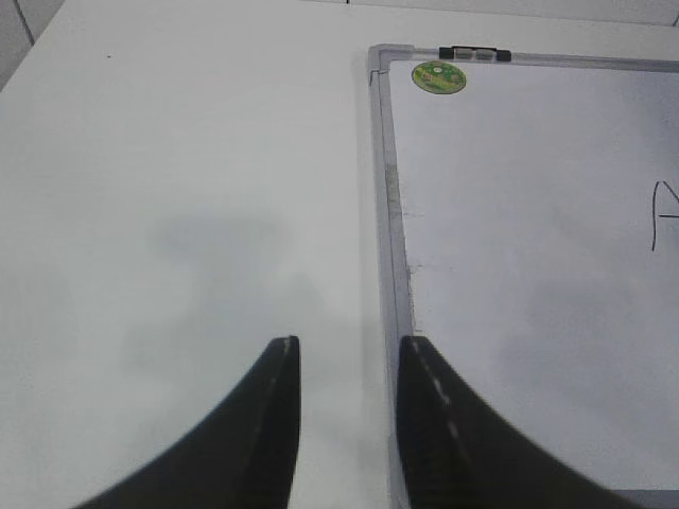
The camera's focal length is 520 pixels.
[request] What is the true 3D distance from the surface at (183,227) to the surface at (449,336)?
[A] 36cm [B] 21cm
[reply] [B]
[request] closer to camera: the surface at (449,336) or the surface at (74,156)?
[A] the surface at (74,156) [B] the surface at (449,336)
[reply] [B]
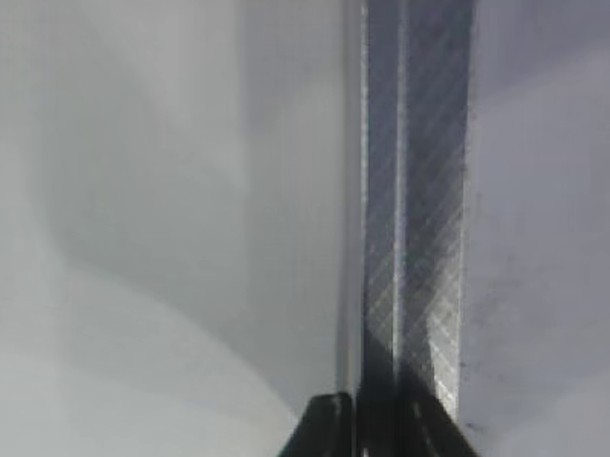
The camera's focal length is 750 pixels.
[request] What is the true 3D distance from the surface at (100,193) to the surface at (100,298)?
[A] 4cm [B] 2cm
[reply] [B]
